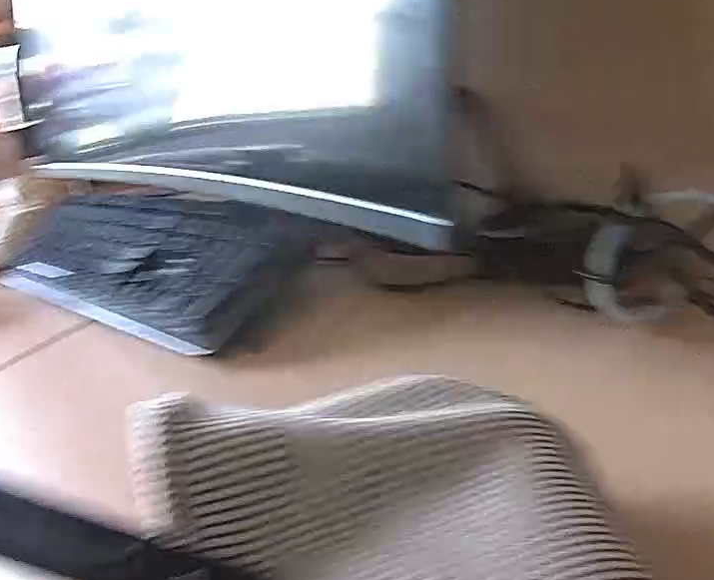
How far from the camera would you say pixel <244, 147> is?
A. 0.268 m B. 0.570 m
B.
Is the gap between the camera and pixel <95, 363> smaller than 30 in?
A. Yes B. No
A.
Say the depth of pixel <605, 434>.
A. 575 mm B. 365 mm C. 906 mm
B.
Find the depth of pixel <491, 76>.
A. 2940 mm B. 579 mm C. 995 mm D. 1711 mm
B.
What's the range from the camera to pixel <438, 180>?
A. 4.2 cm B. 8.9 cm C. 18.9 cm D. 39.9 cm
D.
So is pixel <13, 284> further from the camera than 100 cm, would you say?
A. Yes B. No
B.
